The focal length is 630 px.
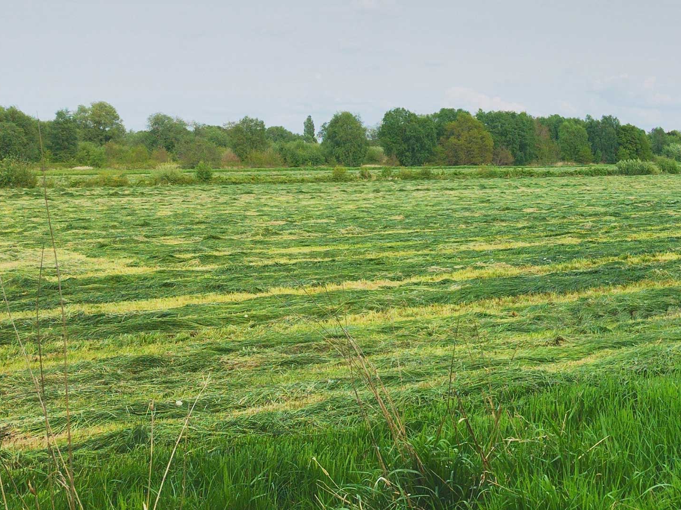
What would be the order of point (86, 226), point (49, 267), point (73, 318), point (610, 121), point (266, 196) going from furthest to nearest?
point (610, 121) → point (266, 196) → point (86, 226) → point (49, 267) → point (73, 318)

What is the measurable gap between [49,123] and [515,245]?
38825mm

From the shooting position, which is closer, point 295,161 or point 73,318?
point 73,318

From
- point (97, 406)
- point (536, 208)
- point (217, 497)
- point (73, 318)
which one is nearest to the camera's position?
point (217, 497)

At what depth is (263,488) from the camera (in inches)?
100

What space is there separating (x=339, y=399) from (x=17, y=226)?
533 inches

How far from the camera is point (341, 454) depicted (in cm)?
282

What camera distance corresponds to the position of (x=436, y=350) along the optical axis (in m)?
5.38

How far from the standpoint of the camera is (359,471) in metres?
2.42

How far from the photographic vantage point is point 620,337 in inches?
225

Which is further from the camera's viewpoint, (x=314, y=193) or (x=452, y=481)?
(x=314, y=193)

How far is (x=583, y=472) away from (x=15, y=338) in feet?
17.1

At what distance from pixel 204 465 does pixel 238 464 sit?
6.9 inches

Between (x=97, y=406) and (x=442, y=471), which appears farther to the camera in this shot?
(x=97, y=406)

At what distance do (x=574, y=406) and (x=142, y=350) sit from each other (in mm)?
3696

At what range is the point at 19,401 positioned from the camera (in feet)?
13.9

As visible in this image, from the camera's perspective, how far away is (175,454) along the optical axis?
3050 mm

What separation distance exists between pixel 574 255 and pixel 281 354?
6.55 metres

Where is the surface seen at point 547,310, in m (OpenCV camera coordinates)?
(2.21, 0.60, 6.90)

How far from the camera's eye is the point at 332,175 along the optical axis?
3979 centimetres

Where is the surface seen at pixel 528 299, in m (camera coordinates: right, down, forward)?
(2.20, 0.52, 7.55)

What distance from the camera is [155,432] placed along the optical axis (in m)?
3.53

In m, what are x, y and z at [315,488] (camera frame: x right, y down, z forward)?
(-0.11, 0.97, 2.62)
